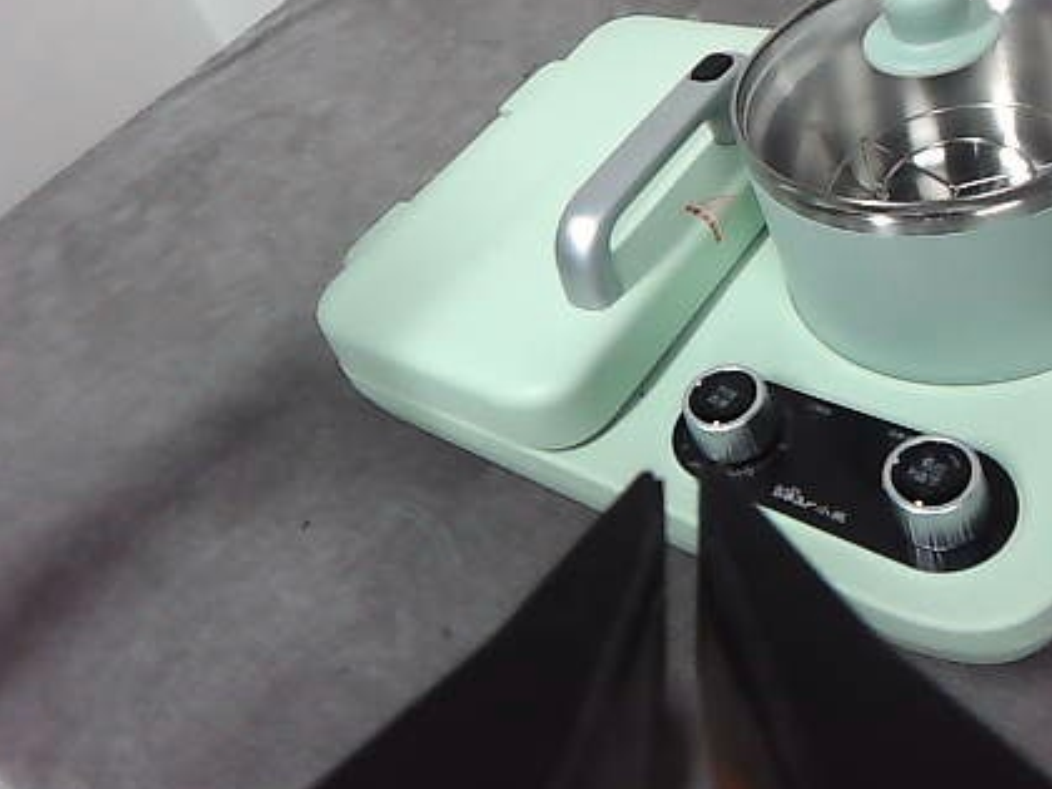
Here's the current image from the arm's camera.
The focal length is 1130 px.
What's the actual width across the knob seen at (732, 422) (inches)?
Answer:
1.3 inches.
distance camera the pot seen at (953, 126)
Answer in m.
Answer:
0.441 meters.
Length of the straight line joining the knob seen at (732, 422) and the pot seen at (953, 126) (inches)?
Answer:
5.7 inches.
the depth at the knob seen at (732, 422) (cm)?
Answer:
41.4 centimeters.
